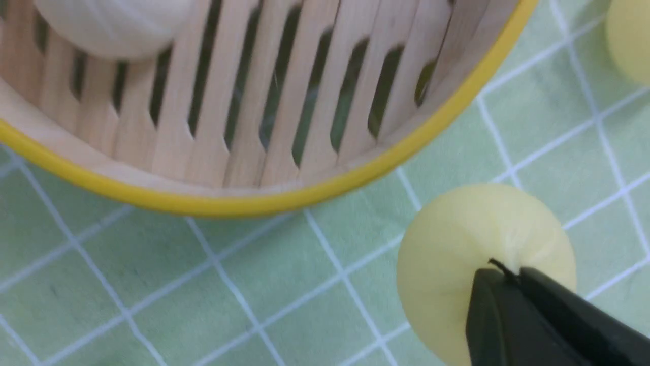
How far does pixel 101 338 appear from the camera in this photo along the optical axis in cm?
21.8

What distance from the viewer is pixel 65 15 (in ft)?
0.459

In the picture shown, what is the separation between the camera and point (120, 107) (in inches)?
6.85

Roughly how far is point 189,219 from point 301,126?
70 millimetres

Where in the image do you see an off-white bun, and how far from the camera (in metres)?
(111, 25), 0.141 metres

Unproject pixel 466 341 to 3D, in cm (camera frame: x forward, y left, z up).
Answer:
(11.7, -3.5, -3.9)

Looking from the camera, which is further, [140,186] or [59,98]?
[59,98]

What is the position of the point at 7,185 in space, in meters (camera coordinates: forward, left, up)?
(0.200, 0.139, 0.002)

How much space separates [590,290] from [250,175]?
189 millimetres

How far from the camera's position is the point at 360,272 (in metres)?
0.227

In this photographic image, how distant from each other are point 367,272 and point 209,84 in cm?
11.6

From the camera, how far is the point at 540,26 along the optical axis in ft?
0.692

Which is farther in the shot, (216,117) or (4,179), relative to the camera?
(4,179)

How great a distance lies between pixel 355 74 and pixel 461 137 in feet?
0.209

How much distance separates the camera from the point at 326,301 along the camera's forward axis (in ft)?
0.748

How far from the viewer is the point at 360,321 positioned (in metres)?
0.232

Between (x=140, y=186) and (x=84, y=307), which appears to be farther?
(x=84, y=307)

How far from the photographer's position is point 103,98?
0.170 metres
